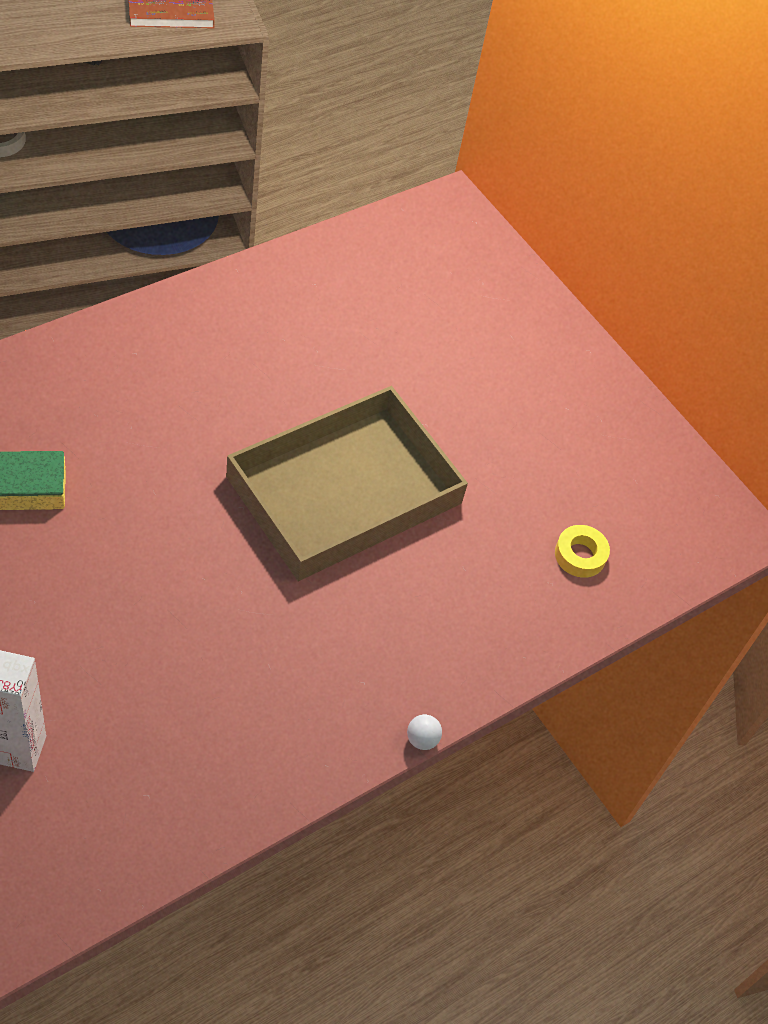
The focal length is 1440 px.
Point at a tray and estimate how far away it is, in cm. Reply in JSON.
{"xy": [345, 481], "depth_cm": 169.6}
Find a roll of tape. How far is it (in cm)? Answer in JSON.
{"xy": [577, 562], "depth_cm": 165.4}
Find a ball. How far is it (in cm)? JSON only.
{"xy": [424, 732], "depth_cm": 149.0}
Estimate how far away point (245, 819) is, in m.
1.448
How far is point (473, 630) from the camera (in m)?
1.607
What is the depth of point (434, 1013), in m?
2.213
